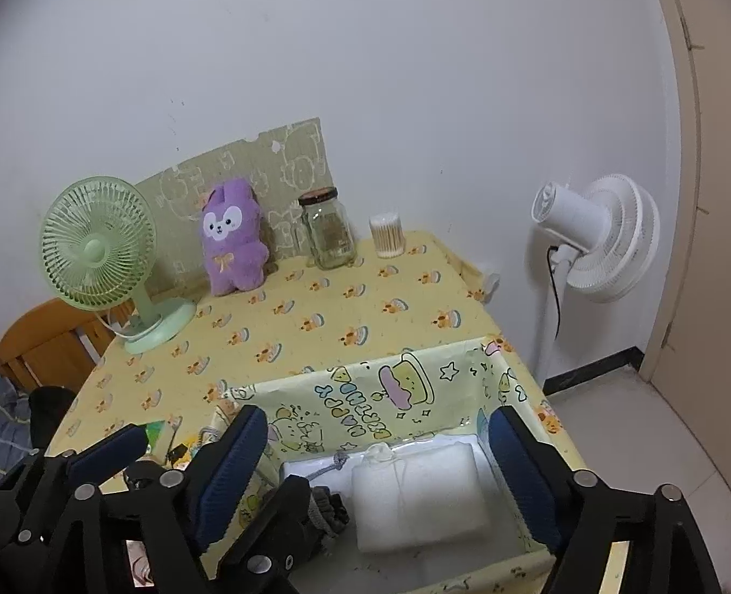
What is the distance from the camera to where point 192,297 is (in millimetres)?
659

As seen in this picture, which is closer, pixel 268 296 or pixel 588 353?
pixel 268 296

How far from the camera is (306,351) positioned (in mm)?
416

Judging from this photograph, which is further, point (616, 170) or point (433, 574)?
point (616, 170)

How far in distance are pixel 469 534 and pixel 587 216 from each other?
0.613 m

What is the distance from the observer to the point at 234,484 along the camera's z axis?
0.081m

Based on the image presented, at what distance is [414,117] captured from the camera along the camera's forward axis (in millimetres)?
613

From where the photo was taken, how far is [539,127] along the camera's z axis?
62.8 centimetres

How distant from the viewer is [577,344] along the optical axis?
973 mm

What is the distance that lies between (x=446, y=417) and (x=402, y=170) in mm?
559

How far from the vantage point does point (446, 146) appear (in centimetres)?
64.6

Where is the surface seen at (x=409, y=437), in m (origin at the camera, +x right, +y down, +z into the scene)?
(0.033, 0.109, 0.242)

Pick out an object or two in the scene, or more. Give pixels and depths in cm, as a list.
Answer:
- paper-lined box (358, 409): 22.8 cm

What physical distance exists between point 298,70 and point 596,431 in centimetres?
135.9

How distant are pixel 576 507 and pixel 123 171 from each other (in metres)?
0.867

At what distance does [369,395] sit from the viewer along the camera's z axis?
22.4 cm

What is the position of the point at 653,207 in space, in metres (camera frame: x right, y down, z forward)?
(0.561, -0.192, 0.455)

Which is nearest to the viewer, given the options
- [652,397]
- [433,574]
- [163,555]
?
[163,555]
